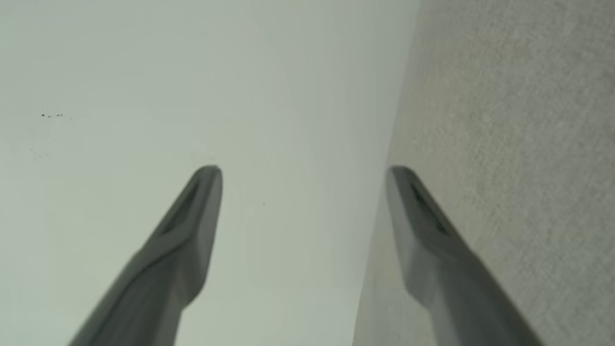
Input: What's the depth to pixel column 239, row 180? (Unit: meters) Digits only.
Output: 0.762
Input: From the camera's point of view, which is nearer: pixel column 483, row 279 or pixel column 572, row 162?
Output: pixel column 483, row 279
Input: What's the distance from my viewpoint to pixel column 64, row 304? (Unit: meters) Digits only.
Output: 0.967
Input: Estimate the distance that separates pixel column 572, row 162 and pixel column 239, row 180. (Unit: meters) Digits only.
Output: 0.636
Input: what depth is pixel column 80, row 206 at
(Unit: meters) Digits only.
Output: 0.784
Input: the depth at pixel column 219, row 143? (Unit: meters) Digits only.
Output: 0.712
